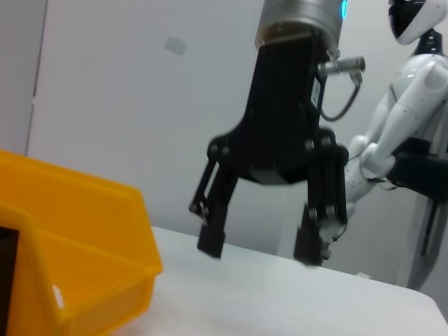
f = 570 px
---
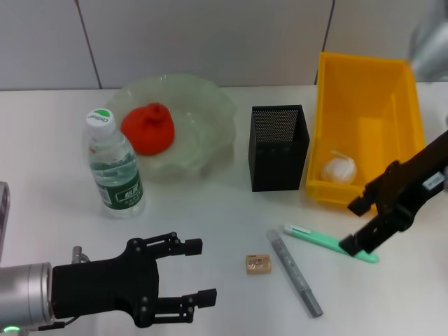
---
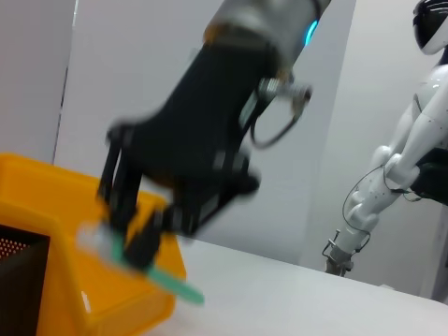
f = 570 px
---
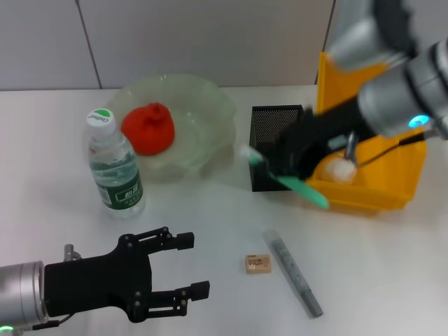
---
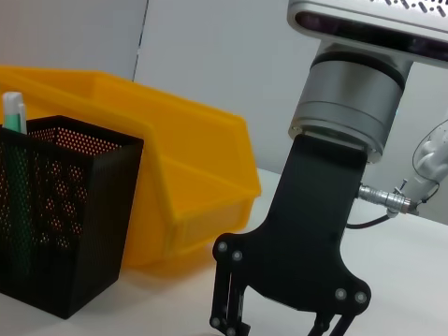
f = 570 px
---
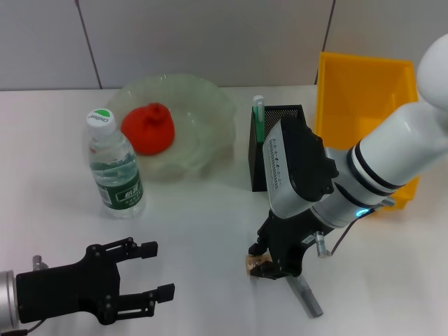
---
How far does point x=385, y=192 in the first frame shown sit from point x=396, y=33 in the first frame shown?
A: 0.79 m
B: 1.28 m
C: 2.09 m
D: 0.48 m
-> A
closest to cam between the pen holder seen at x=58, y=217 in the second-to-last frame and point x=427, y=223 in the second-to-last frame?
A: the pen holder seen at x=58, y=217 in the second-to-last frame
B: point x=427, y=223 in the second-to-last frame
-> A
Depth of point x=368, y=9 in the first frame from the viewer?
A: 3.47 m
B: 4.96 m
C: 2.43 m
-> C
